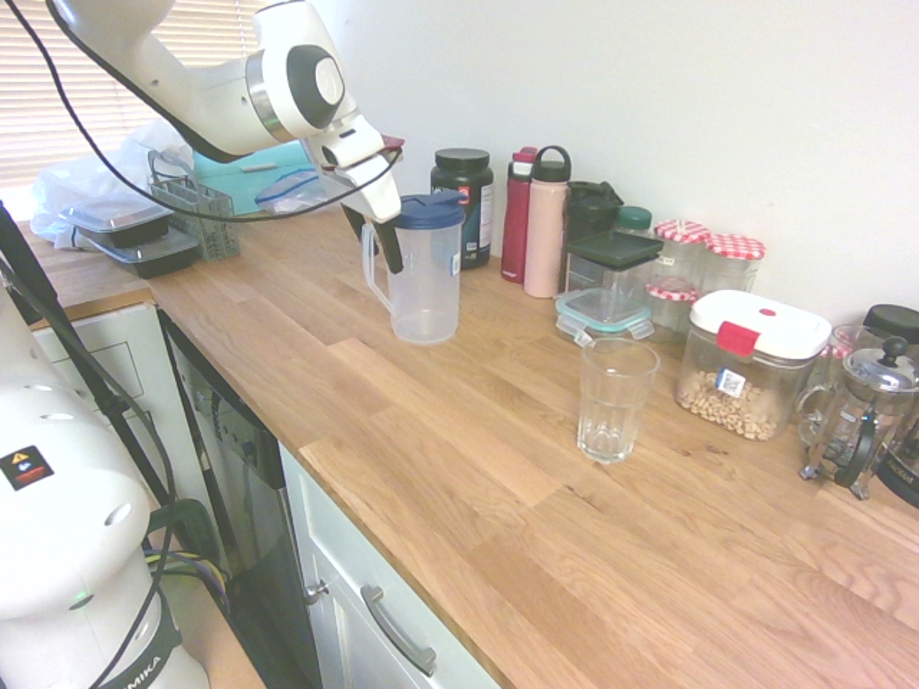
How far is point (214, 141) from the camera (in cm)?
61.1
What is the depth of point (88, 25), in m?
0.427
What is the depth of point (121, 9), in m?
0.402
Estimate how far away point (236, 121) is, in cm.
59.3
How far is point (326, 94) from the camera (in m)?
0.598
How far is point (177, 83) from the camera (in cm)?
55.6
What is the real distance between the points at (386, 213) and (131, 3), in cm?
34.4
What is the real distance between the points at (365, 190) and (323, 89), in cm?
12.3
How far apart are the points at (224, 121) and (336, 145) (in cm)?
12.8
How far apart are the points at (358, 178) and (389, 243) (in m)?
0.116
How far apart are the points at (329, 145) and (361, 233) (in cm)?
18.5
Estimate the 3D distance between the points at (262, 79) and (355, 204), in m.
0.205
